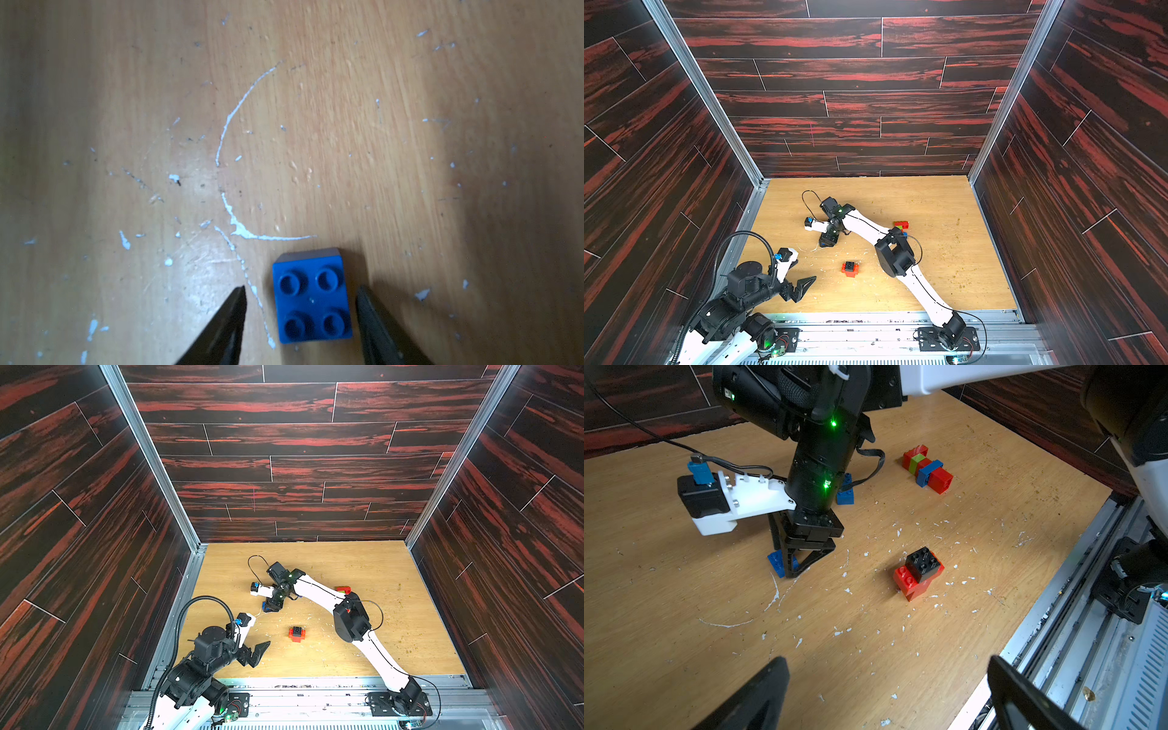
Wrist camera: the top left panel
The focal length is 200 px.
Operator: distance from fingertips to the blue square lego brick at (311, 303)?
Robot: 0.4 inches.
